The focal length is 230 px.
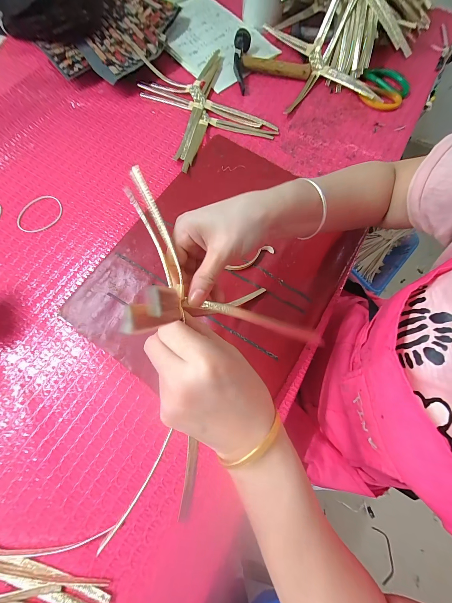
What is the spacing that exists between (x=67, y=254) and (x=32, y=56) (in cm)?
40.3

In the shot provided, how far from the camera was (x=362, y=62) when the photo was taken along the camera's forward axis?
44.5 centimetres

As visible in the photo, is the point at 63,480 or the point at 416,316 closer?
the point at 416,316

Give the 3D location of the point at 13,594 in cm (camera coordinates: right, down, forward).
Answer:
(-22.3, 30.7, 24.0)

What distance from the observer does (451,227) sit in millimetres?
221

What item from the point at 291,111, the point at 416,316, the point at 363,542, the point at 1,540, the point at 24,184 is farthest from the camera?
the point at 363,542

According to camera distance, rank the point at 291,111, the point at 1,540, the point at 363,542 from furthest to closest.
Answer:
the point at 363,542, the point at 291,111, the point at 1,540

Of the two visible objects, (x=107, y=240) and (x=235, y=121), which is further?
(x=235, y=121)

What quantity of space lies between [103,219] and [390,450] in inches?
18.84

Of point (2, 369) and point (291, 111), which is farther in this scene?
point (291, 111)

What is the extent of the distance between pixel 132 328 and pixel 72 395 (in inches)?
4.64

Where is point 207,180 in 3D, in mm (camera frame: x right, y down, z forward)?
(-31, -202, 384)

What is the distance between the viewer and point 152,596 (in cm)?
25.2

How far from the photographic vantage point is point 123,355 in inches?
11.78

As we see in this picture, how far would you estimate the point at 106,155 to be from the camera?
416mm

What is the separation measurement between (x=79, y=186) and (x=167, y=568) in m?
0.550

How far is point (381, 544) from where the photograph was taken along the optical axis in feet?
3.002

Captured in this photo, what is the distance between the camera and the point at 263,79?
1.526 feet

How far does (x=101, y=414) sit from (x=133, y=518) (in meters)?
0.125

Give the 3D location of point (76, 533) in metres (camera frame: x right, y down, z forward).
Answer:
(-0.171, 0.265, 0.262)

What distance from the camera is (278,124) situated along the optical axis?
43.7 cm

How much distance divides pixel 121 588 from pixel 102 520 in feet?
0.222

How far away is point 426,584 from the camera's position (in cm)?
87.6
